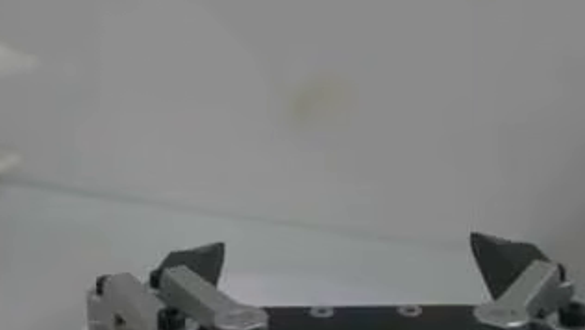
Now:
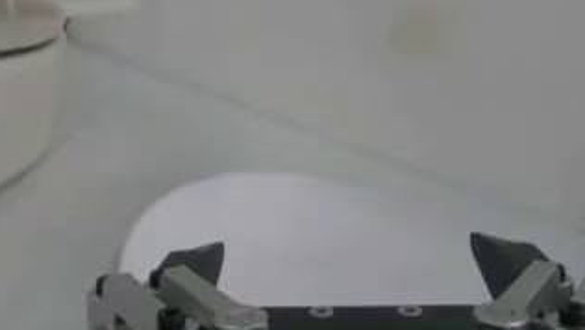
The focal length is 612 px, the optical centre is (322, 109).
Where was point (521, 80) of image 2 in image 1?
[424, 129]
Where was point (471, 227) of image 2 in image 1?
[401, 282]
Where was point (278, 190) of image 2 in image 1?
hidden
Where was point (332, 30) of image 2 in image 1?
[238, 117]
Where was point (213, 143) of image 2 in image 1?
[137, 255]
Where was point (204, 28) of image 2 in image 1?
[115, 139]
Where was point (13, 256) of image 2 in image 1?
out of view
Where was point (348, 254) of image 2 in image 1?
out of view
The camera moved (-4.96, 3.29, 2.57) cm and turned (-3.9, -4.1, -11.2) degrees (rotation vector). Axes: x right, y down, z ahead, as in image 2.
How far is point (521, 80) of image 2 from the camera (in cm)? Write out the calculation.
Match in image 1: (424, 129)
Lens distortion: small
Without the rotation = (424, 129) rotated by (3.9, 4.1, 11.2) degrees = (467, 112)
Parallax in x = 467 − 521 = -54 px
Pixels from centre = 467 − 322 = 145 px
Depth = (focal length × move right − pixels from centre × move ahead) ÷ parallax = (612 × (-4.96) − 145 × 2.57) ÷ (-54) = (-3035.52 − 372.65) ÷ (-54) = -3408.17 ÷ (-54) = 63.1 cm
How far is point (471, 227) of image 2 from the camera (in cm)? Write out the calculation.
Match in image 1: (401, 282)
Lens distortion: small
Without the rotation = (401, 282) rotated by (3.9, 4.1, 11.2) degrees = (413, 256)
Parallax in x = 413 − 471 = -58 px
Pixels from centre = 413 − 322 = 91 px
Depth = (focal length × move right − pixels from centre × move ahead) ÷ parallax = (612 × (-4.96) − 91 × 2.57) ÷ (-58) = (-3035.52 − 233.87) ÷ (-58) = -3269.39 ÷ (-58) = 56.4 cm
